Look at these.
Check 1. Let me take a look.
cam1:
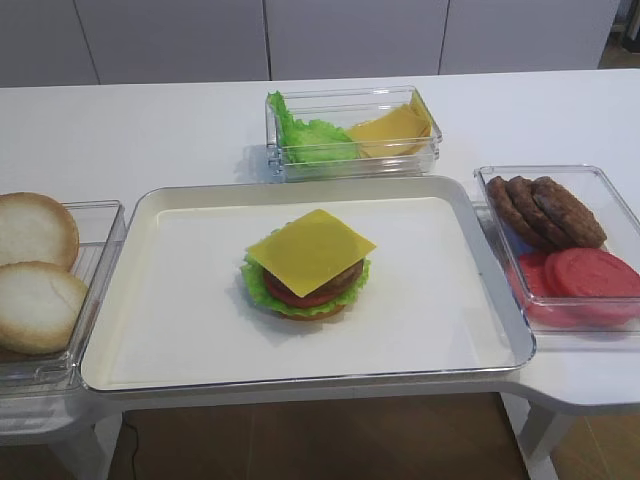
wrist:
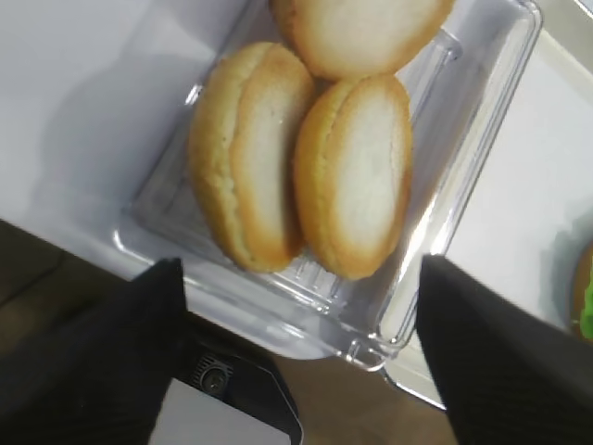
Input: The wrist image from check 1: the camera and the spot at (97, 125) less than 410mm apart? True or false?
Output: true
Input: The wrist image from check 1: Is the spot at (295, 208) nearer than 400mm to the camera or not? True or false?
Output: true
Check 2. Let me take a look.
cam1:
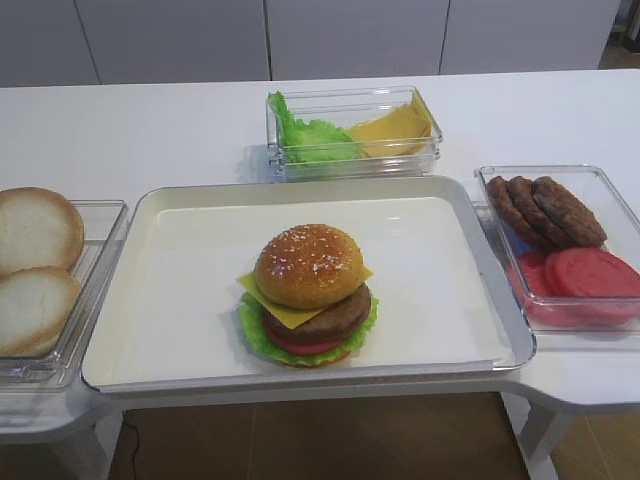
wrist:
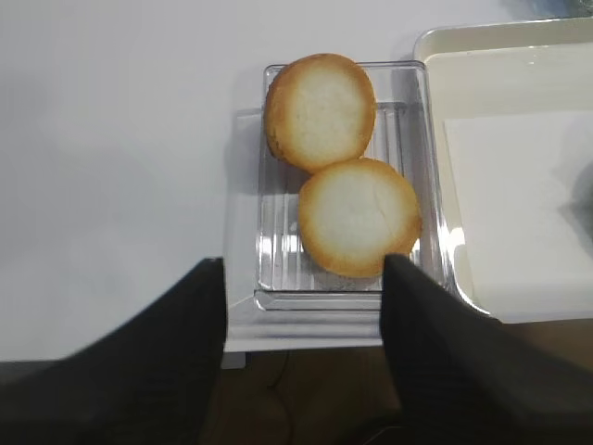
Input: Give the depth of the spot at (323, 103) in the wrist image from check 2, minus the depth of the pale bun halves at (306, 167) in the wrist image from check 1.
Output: 178mm
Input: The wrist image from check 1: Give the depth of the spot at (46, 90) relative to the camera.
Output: 203mm
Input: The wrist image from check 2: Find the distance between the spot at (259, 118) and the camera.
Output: 421mm
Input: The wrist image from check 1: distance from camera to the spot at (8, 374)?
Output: 65mm
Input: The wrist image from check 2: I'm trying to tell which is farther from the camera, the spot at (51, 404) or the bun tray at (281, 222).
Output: the bun tray at (281, 222)
